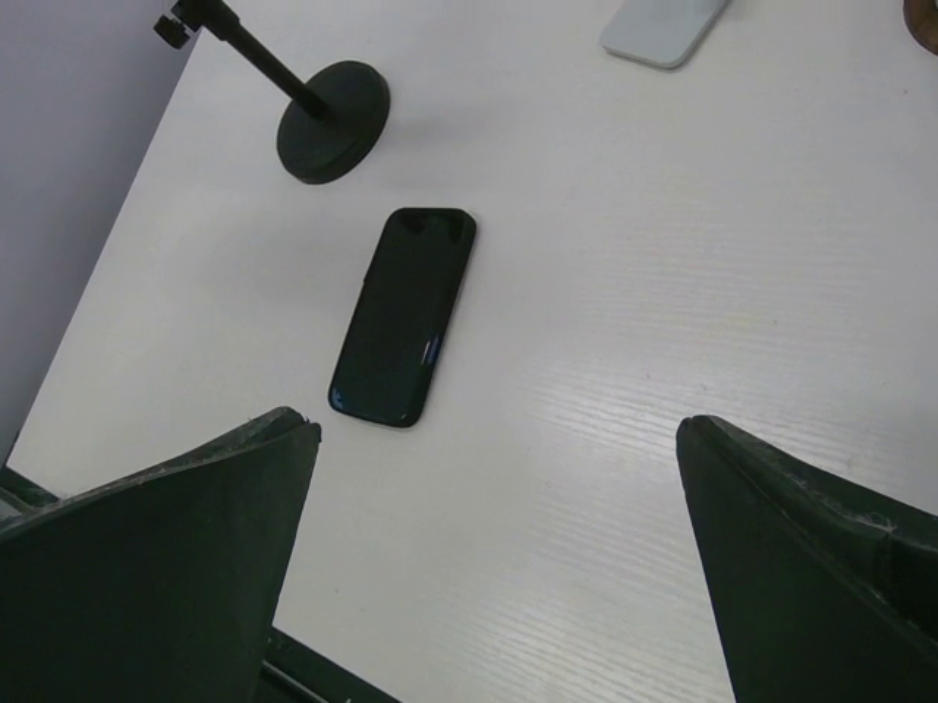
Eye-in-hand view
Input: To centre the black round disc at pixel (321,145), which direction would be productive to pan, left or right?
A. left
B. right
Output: A.
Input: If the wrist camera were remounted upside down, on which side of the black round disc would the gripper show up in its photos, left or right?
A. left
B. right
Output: A.
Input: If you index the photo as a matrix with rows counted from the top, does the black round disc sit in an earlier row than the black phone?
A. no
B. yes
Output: B.
